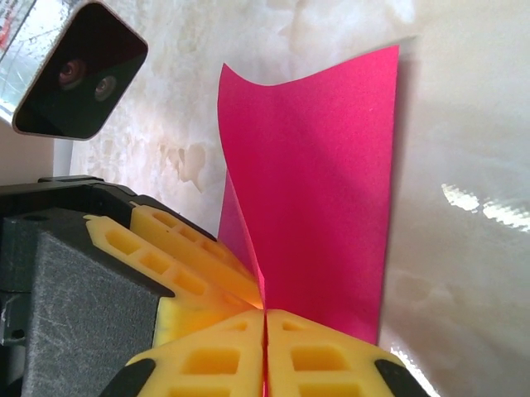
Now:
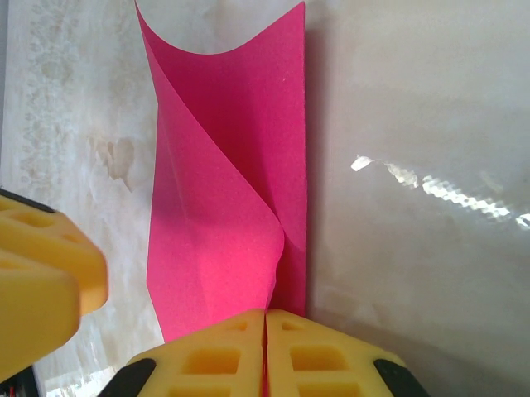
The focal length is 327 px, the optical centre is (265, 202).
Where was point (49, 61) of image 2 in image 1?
hidden
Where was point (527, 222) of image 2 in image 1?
out of view
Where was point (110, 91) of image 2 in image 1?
[183, 103]
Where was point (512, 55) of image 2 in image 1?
out of view
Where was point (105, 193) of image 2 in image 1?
[174, 195]
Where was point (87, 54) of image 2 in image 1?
[161, 71]
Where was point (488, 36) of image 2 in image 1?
out of view
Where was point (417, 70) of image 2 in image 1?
[493, 72]
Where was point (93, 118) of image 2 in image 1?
[164, 128]
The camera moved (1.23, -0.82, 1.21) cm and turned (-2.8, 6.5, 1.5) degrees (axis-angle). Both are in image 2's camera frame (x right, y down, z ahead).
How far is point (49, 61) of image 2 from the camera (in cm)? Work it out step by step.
Match in image 1: hidden, so can't triangulate
Depth by eye ≈ 30.7 cm
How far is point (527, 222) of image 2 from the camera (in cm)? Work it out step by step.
Match in image 1: out of view, so can't triangulate
Depth by eye ≈ 5.9 cm
